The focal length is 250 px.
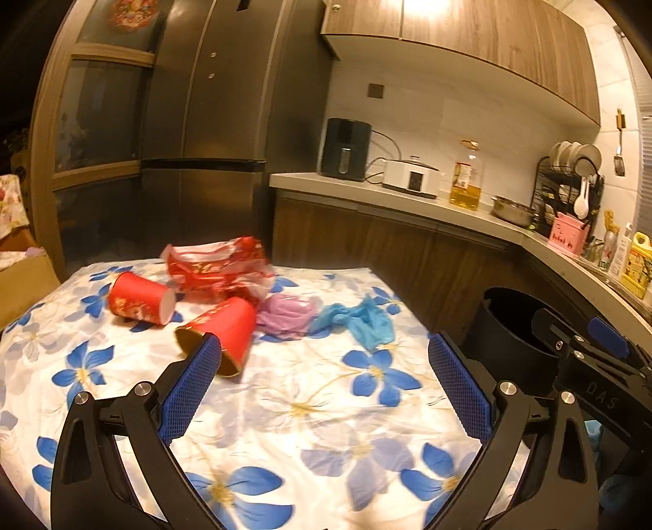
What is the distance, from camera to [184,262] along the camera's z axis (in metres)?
0.34

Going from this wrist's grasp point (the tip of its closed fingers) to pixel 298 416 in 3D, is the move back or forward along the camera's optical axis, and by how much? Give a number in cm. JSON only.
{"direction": "forward", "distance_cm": 8.4}

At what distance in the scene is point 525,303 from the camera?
1.304 ft

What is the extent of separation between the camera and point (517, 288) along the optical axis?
28.50 inches

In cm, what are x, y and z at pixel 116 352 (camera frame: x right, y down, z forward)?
(-25.2, 10.3, 21.4)

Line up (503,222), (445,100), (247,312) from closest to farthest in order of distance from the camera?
(247,312), (503,222), (445,100)

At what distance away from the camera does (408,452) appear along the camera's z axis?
18.4 cm

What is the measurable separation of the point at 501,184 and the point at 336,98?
3.541 feet

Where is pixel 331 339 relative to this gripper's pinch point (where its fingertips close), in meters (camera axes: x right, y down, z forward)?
(0.009, 0.063, 0.199)

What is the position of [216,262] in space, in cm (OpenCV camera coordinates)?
(-17.1, -0.7, 37.4)

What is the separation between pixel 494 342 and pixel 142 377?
45.4 cm

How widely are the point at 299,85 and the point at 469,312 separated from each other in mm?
1193

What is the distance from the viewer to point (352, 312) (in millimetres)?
371

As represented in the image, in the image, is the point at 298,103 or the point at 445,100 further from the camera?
the point at 445,100

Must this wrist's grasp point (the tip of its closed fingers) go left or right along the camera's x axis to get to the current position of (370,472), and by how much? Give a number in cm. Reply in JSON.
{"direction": "right", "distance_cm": 4.1}

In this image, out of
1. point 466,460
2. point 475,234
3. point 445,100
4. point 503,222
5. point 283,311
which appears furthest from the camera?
point 445,100

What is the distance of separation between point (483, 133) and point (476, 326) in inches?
50.93

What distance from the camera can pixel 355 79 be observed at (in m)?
1.15

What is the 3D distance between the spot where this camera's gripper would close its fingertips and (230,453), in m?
0.15

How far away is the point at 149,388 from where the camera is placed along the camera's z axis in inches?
2.41

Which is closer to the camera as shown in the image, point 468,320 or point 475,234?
point 475,234

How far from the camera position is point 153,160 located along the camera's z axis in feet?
2.96

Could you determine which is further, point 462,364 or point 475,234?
point 475,234

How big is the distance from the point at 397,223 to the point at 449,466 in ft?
2.60

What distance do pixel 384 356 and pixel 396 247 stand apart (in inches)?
24.81

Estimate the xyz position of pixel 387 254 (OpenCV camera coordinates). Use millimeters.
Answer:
(234, -45, 910)

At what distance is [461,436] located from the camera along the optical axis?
195mm
